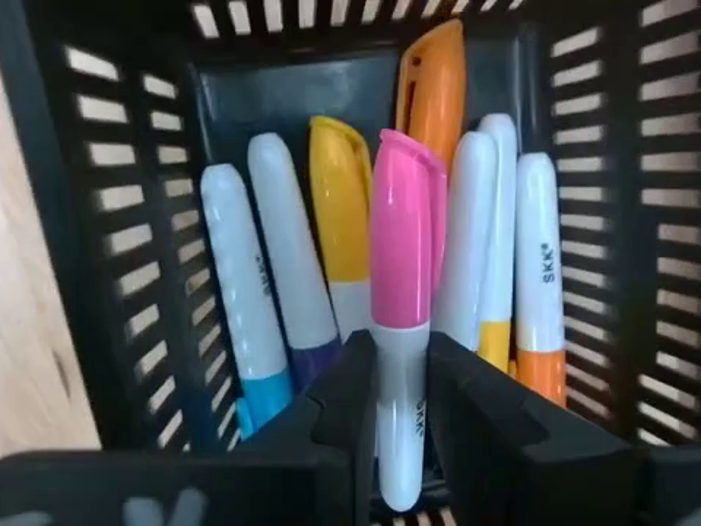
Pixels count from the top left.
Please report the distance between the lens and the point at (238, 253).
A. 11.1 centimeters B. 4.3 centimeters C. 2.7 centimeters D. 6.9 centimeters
A
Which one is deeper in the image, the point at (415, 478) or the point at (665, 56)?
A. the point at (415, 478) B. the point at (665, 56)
A
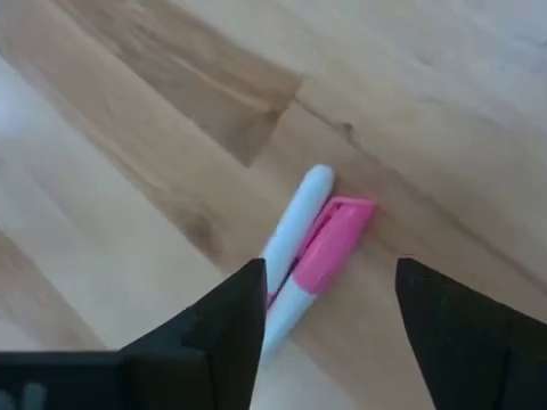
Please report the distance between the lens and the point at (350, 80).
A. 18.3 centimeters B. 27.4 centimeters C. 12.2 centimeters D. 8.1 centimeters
C
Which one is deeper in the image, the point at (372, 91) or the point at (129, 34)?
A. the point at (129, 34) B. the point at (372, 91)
A
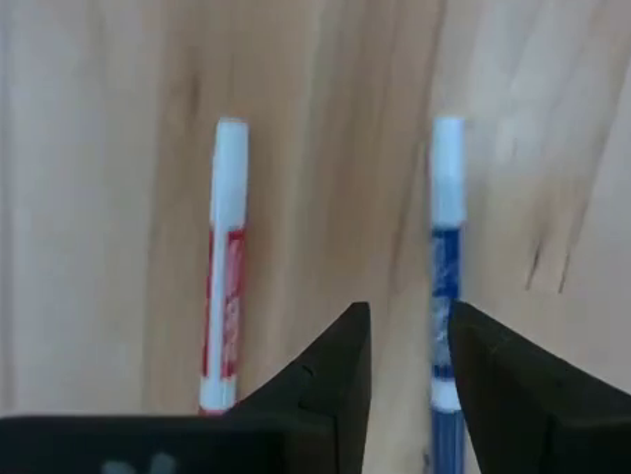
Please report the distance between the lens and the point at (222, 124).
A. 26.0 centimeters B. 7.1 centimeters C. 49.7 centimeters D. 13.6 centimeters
D
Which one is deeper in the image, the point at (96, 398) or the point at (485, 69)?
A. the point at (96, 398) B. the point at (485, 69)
A
